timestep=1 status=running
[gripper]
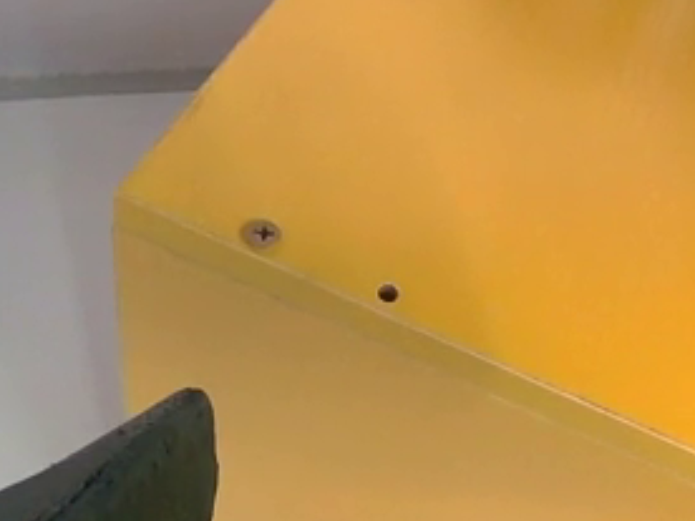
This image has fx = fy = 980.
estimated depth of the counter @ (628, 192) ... 10.3 inches
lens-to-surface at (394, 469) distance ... 11.0 inches
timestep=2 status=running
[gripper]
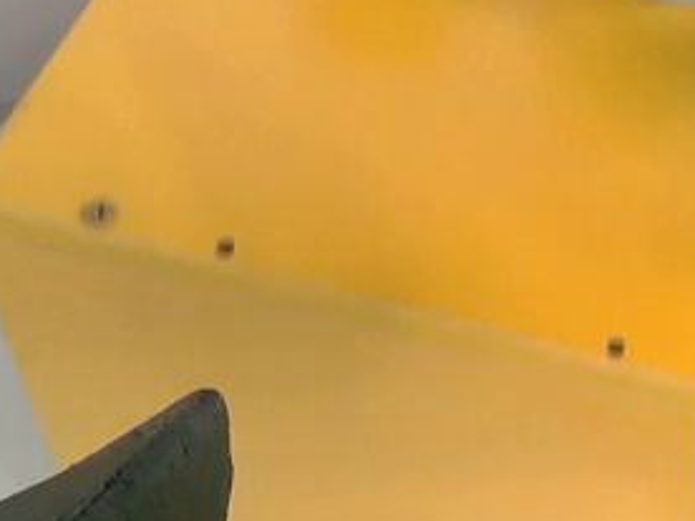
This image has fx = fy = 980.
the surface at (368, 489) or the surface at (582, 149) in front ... the surface at (582, 149)
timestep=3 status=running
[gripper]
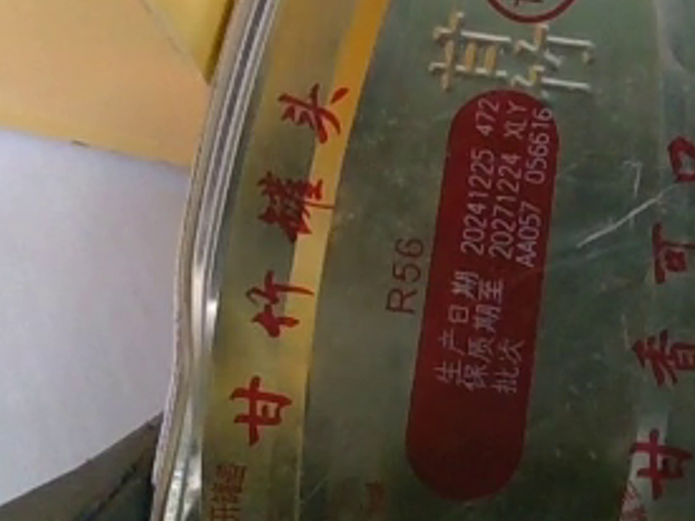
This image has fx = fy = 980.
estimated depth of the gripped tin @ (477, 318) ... 4.6 inches
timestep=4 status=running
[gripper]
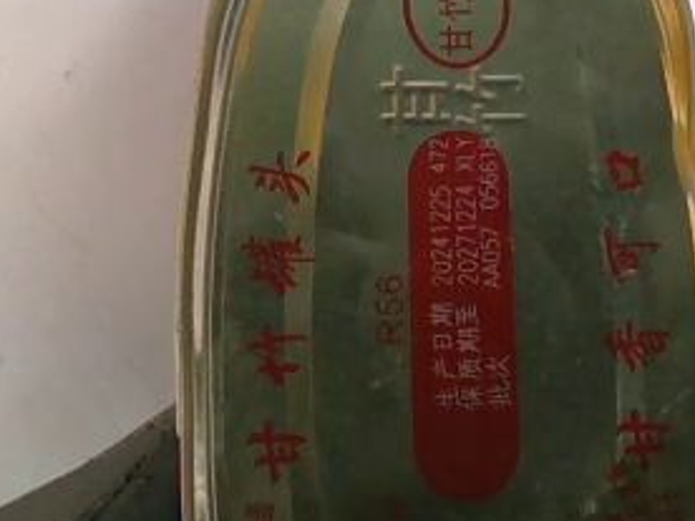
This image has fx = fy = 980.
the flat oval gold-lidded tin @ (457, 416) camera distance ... 4.9 inches
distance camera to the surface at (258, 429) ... 4.9 inches
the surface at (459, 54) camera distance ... 5.3 inches
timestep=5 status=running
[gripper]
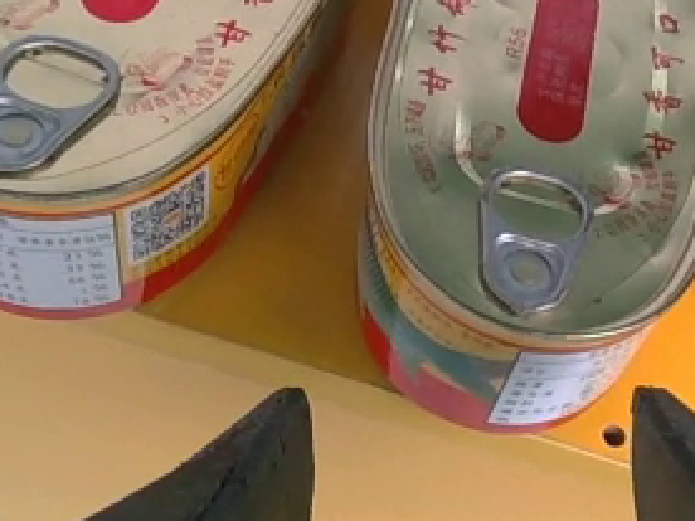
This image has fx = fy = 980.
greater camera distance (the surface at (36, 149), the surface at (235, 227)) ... the surface at (235, 227)
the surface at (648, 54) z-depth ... 8.1 inches
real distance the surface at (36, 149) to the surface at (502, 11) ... 3.9 inches
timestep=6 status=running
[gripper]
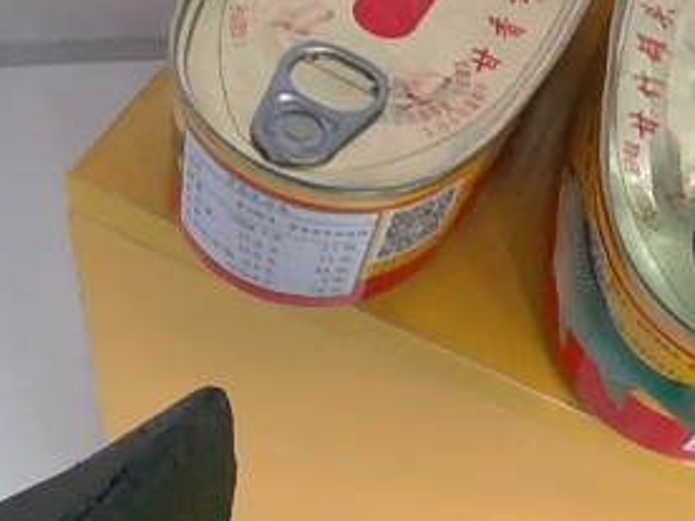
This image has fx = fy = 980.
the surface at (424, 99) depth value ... 7.6 inches
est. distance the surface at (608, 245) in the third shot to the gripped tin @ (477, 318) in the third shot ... 0.7 inches
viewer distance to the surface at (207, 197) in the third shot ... 4.7 inches
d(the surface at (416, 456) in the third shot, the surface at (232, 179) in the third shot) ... 1.6 inches
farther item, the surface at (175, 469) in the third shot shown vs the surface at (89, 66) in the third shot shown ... the surface at (89, 66) in the third shot shown
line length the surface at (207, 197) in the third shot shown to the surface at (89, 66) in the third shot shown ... 1.0 inches
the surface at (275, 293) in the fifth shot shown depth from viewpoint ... 8.2 inches
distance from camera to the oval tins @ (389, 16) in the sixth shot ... 8.1 inches
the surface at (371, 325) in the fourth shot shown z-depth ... 5.0 inches
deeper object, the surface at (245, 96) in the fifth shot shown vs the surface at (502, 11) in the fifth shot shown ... the surface at (502, 11) in the fifth shot shown
